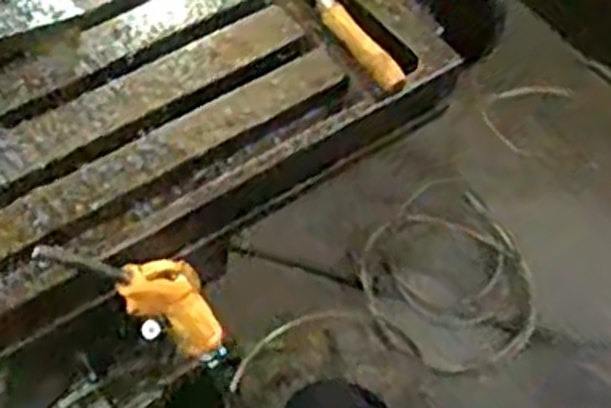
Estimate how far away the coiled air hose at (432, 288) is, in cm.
152.5
